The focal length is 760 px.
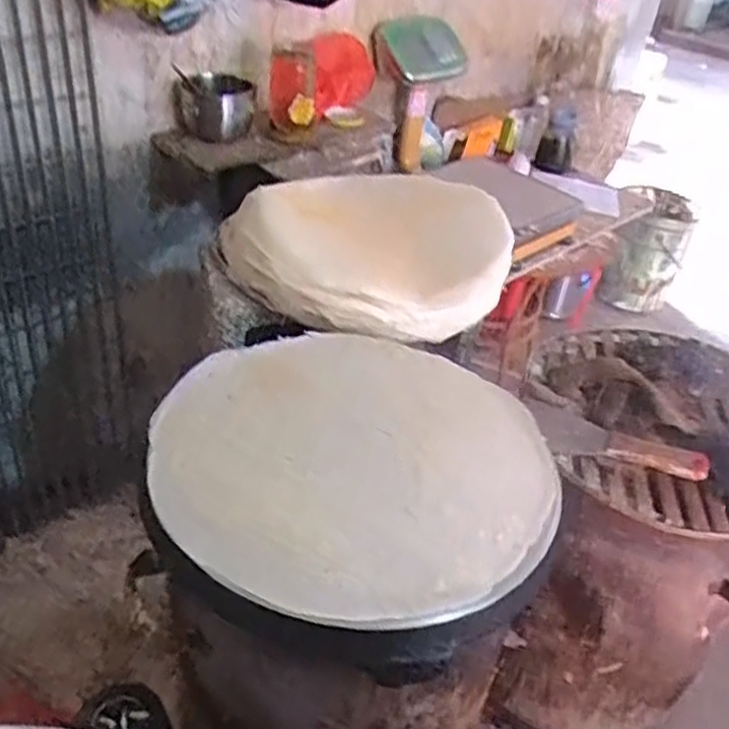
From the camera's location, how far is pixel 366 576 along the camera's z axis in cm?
60.9

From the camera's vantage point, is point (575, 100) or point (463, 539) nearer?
point (463, 539)

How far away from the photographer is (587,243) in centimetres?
208.5

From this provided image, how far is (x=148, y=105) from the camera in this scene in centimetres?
162.9

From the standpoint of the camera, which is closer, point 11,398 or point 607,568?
point 607,568

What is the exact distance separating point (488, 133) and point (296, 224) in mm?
1643

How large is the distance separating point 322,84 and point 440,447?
4.408ft

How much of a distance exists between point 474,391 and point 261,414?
0.242 m

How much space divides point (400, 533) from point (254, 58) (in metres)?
1.417

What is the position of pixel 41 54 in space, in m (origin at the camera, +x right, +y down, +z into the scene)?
(-0.585, -0.561, 1.379)

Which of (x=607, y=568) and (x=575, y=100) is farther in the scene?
(x=575, y=100)

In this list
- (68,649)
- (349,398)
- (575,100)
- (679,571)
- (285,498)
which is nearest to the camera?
(285,498)

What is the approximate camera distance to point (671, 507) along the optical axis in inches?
34.53

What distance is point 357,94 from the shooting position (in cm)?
204.5

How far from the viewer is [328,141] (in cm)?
160.4

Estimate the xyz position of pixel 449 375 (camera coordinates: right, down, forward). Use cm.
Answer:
(9.6, 1.2, 86.0)

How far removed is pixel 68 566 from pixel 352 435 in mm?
1259

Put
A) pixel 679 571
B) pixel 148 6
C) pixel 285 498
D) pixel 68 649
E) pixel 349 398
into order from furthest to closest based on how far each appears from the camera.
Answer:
1. pixel 68 649
2. pixel 148 6
3. pixel 679 571
4. pixel 349 398
5. pixel 285 498

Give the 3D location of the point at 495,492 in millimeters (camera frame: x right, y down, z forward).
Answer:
(122, 119, 706)

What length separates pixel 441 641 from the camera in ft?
1.963

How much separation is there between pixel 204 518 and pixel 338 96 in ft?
5.314

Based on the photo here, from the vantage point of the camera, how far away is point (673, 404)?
1.028 m

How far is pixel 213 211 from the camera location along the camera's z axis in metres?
1.810
